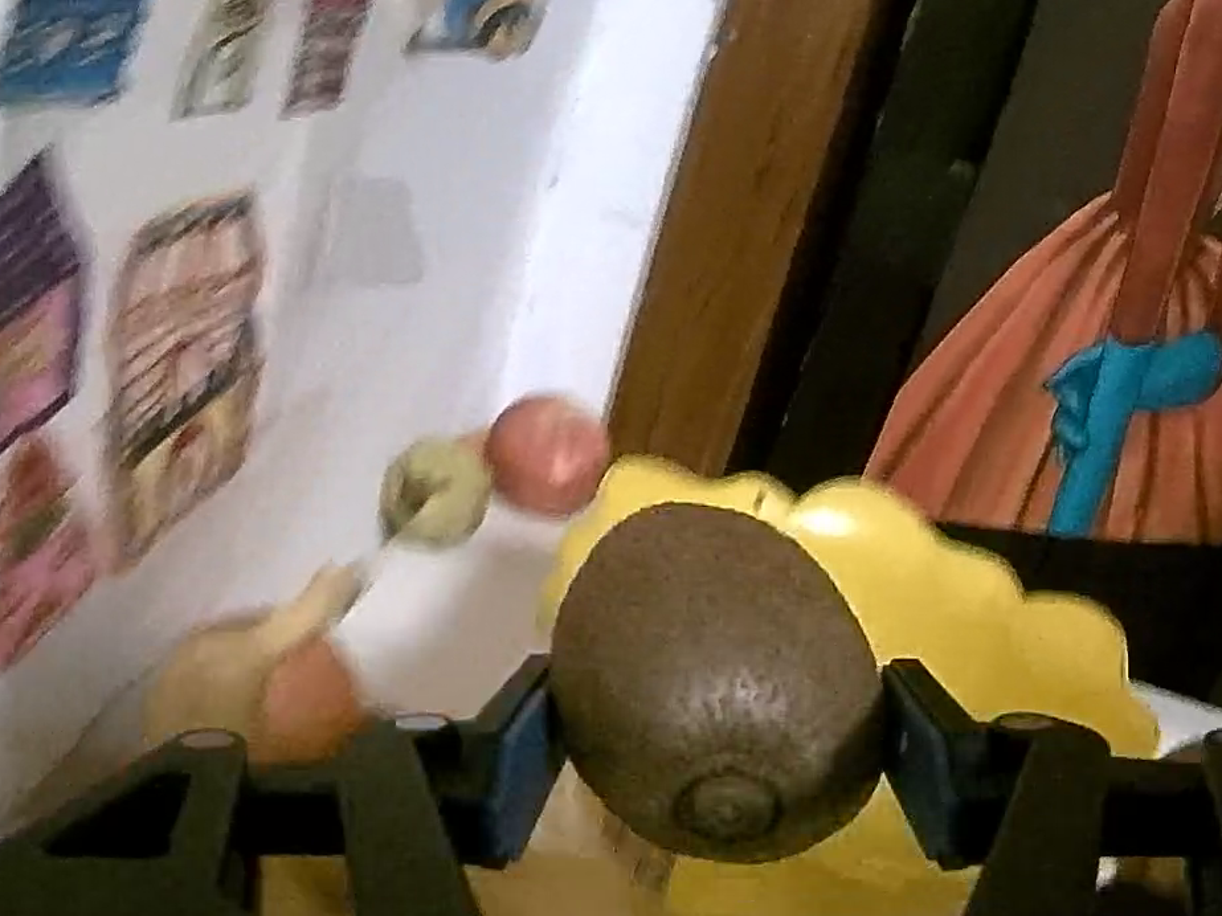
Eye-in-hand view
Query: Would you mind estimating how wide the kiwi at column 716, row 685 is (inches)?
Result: 1.8 inches
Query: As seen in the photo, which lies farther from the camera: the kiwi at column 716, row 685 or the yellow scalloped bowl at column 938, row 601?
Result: the yellow scalloped bowl
